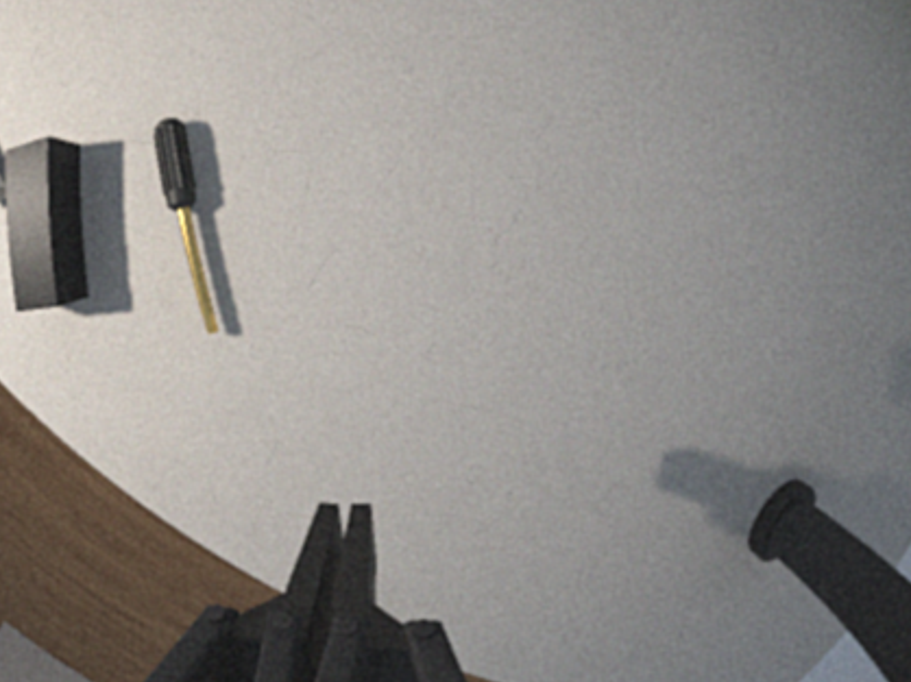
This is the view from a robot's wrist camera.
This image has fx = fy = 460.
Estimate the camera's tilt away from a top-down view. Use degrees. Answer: 18
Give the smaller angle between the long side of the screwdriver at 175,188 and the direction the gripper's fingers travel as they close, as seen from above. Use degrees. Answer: 80
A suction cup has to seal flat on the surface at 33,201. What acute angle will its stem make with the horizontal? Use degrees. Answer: 90
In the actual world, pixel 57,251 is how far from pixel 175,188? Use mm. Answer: 75
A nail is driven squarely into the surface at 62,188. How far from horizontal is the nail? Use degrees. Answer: 0
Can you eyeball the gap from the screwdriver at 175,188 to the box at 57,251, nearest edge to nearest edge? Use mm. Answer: 54
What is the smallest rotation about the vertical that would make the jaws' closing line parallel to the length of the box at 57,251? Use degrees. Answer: 89
